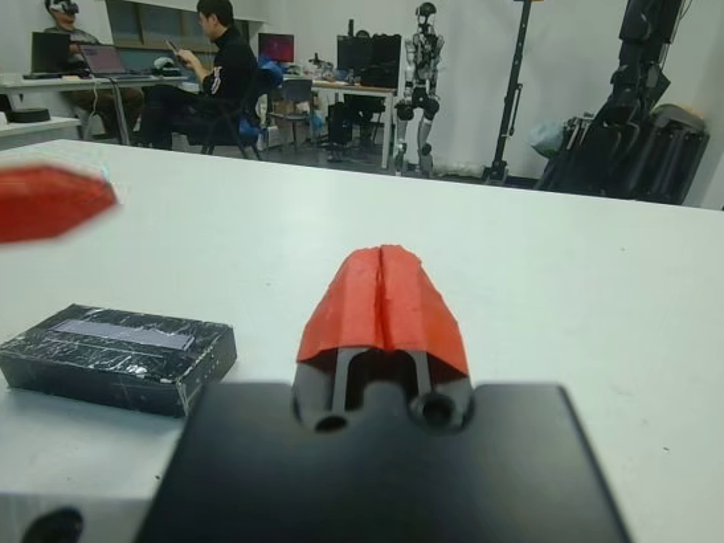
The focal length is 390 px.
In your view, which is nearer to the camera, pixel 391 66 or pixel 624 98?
pixel 624 98

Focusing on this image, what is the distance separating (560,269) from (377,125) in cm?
354.7

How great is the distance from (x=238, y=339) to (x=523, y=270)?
278 millimetres

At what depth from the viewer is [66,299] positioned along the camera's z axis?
0.311 meters

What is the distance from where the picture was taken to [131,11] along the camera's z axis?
3.393 meters

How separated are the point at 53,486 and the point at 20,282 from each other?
0.228m

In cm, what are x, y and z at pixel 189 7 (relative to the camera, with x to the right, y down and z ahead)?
(-152.7, -234.4, 367.2)

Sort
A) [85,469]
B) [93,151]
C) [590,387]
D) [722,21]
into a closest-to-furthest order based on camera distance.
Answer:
[85,469] < [590,387] < [93,151] < [722,21]

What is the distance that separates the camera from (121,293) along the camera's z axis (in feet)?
1.058

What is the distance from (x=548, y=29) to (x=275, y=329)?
344.9 cm

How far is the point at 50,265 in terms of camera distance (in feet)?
1.180

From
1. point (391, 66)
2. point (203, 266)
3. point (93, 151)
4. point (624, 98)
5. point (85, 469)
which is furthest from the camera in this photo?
point (391, 66)

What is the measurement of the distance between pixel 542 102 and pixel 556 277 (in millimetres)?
3201

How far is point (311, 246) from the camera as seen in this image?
419 millimetres

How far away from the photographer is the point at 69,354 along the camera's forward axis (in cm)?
22.1

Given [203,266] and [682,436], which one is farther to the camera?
[203,266]

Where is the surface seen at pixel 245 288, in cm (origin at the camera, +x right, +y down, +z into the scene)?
(-9.8, 1.4, 33.8)

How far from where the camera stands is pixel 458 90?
319.8cm

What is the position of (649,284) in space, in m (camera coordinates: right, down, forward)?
(0.285, 0.012, 0.380)

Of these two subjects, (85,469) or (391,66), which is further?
(391,66)

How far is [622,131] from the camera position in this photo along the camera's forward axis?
1915mm

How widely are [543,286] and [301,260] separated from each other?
0.233 m

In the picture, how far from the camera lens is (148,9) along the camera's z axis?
3491 mm
